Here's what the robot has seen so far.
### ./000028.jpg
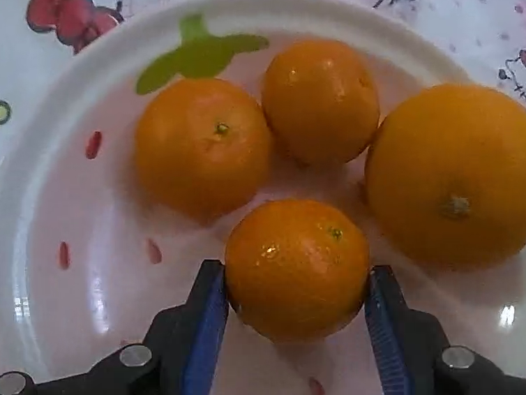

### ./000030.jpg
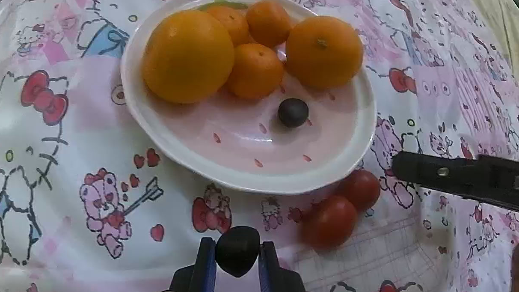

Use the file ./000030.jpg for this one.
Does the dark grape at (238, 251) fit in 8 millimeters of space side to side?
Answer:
no
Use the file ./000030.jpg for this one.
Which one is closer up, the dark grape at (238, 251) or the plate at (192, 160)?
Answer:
The nearer one is the dark grape.
